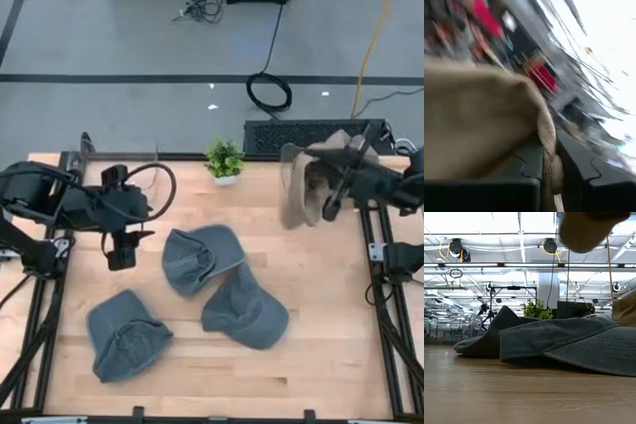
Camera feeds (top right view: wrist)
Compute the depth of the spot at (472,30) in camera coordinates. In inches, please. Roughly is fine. 88 in
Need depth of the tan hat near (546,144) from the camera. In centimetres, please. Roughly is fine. 9 cm
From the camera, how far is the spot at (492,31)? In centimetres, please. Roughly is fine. 229 cm
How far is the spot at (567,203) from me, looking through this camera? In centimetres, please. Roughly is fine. 8 cm
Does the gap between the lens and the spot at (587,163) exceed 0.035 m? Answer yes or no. yes
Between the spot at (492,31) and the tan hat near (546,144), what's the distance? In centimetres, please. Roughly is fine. 240 cm
